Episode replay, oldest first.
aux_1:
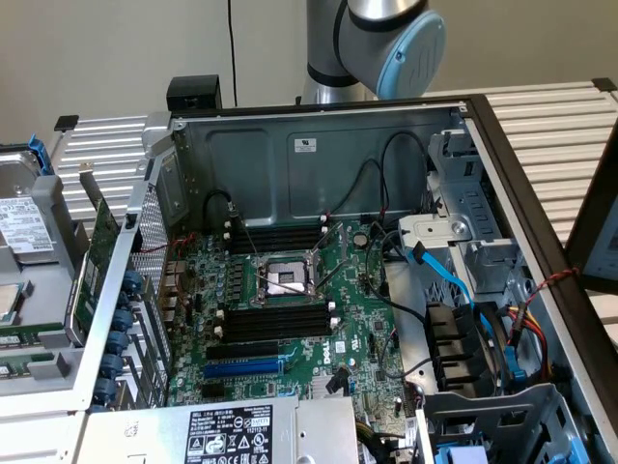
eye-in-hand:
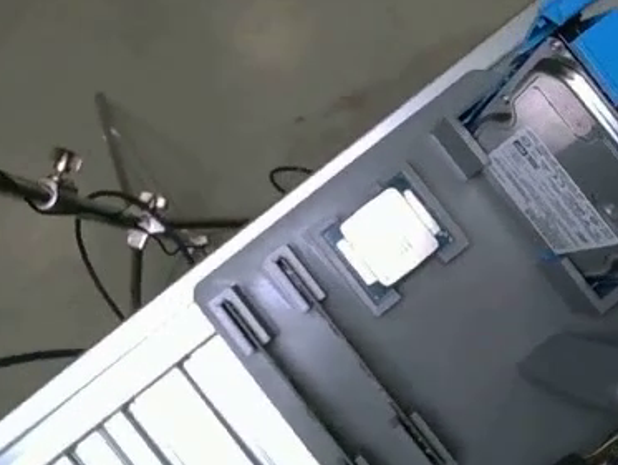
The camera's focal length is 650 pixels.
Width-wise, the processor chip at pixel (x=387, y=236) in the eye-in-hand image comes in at 4.9 cm.
